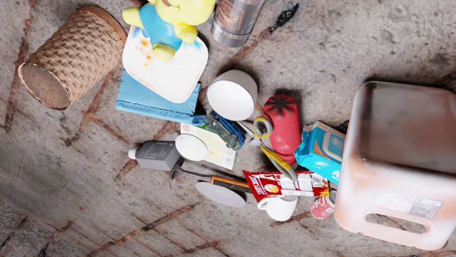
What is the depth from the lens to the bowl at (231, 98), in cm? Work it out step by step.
Edge pixels: (231, 69), (232, 120)
Real size parallel to the image plane ≈ 11.5 cm
Size in the image = √((232 - 231)² + (120 - 69)²) = 51 px
Focal length ≈ 330 px
Distance from the camera = focal length · real size / size in the image = 330 · 11.5 / 51 = 74.4 cm
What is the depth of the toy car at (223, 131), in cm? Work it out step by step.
Edge pixels: (209, 114), (241, 146)
Real size parallel to the image plane ≈ 11.8 cm
Size in the image = √((241 - 209)² + (146 - 114)²) = 45 px
Distance from the camera = focal length · real size / size in the image = 330 · 11.8 / 45 = 86.5 cm
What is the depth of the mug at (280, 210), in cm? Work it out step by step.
Edge pixels: (257, 206), (296, 204)
Real size parallel to the image plane ≈ 11.5 cm
Size in the image = √((296 - 257)² + (206 - 204)²) = 39 px
Distance from the camera = focal length · real size / size in the image = 330 · 11.5 / 39 = 97.3 cm
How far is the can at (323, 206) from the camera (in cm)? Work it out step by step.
Edge pixels: (310, 211), (336, 196)
Real size parallel to the image plane ≈ 8.3 cm
Size in the image = √((336 - 310)² + (211 - 196)²) = 30 px
Distance from the camera = focal length · real size / size in the image = 330 · 8.3 / 30 = 91.3 cm
